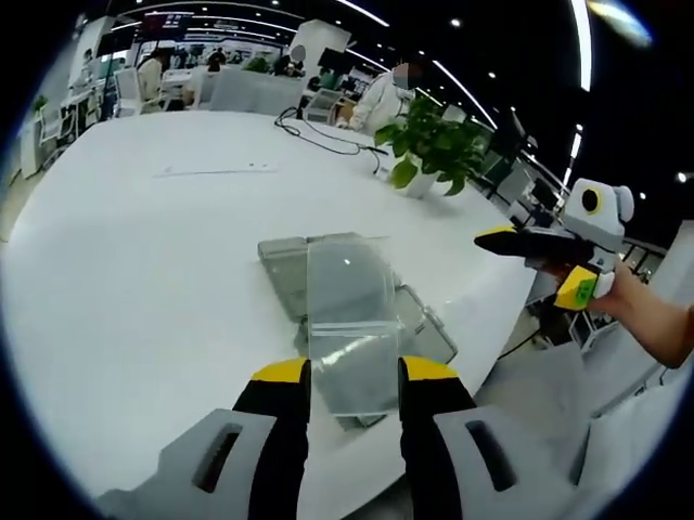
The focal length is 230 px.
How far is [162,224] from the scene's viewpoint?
242mm

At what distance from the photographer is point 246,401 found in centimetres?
6.2

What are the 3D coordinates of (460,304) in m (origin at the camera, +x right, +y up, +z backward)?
(0.203, -0.088, -0.389)

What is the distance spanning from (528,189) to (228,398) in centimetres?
584.3

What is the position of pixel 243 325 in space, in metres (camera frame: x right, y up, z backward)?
(-0.113, -0.070, -0.212)

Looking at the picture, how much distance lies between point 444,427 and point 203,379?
0.665 feet

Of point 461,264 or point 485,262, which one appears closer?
point 461,264

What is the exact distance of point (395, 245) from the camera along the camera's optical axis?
44.0 centimetres

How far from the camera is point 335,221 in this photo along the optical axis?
1.366 feet

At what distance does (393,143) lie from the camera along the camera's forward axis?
0.599m

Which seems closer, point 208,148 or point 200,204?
point 200,204

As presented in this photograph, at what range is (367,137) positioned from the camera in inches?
46.42

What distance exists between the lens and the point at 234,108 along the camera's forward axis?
76.6 centimetres

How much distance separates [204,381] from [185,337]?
0.161ft

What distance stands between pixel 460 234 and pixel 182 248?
0.695 meters

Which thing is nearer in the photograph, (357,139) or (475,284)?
(475,284)

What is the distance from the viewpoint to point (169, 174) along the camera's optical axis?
0.318m

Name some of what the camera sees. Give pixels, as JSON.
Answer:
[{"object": "clear divider", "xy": [349, 324]}]
